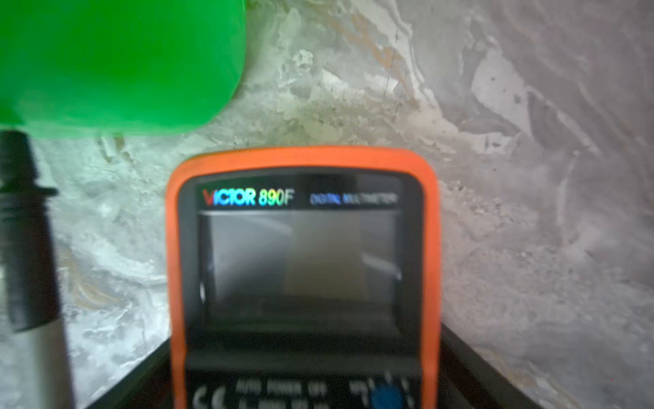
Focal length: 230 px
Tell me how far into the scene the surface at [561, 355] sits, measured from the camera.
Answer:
Around 99 mm.
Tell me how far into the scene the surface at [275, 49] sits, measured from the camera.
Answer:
Around 107 mm.
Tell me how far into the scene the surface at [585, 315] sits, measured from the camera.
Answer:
Around 99 mm.
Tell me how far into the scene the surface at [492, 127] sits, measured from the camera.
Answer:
Around 101 mm.
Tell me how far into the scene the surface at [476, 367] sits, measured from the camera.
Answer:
Around 68 mm.
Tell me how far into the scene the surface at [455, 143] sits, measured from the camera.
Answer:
Around 102 mm.
